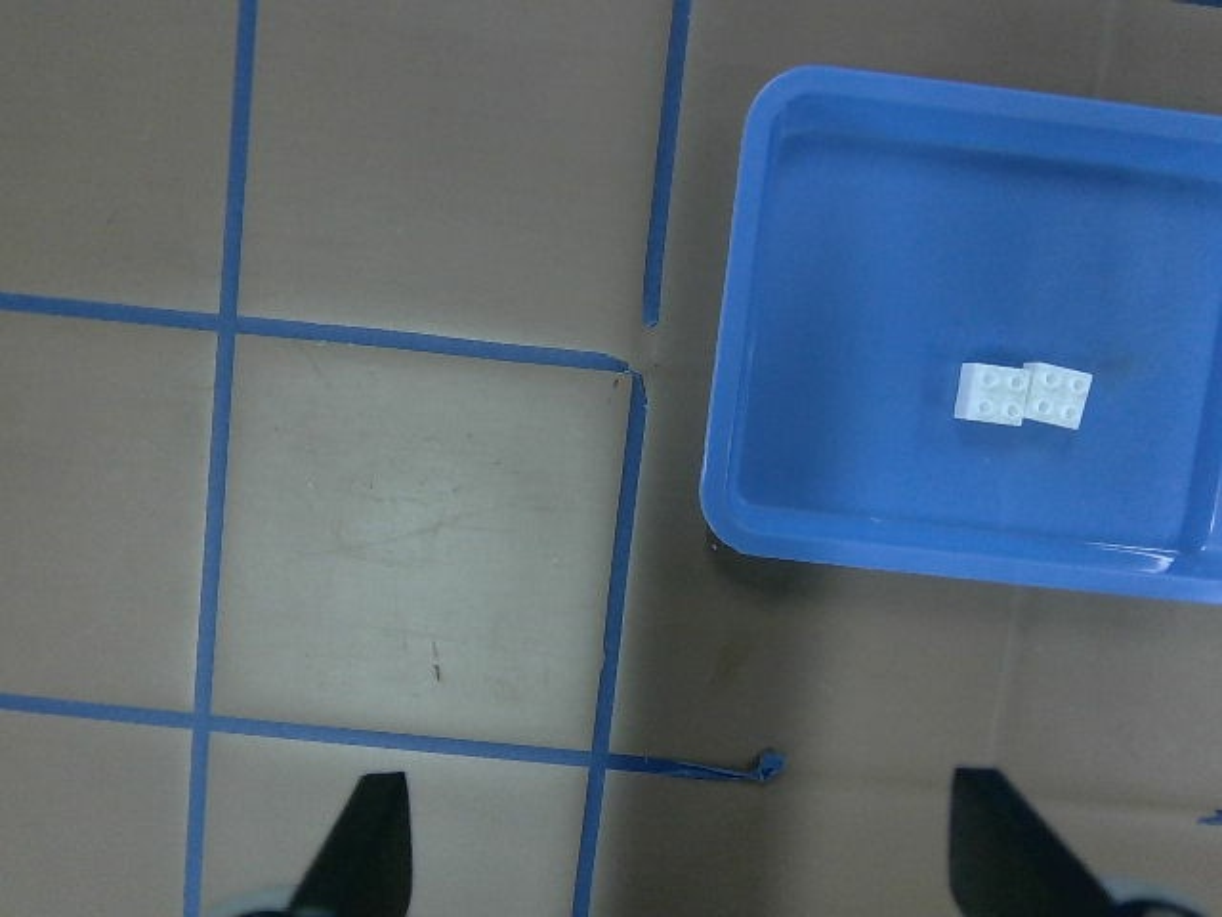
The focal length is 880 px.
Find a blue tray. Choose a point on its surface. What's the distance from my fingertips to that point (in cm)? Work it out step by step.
Where the fingertips would meet: pixel (684, 779), depth ~ 16.0 cm
Blue tray: pixel (930, 228), depth ~ 50.6 cm
Ahead = object depth - fingertip depth = 50.6 - 16.0 = 34.6 cm
Right of the fingertips ~ 16.7 cm
Down from the fingertips ~ -19.0 cm
Total distance = sqrt(ahead**2 + right**2 + down**2) = sqrt(34.6**2 + 16.7**2 + (-19.0)**2) = 42.9 cm
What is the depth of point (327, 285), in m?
0.507
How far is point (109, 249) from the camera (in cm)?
50.4
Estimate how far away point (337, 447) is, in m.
0.516
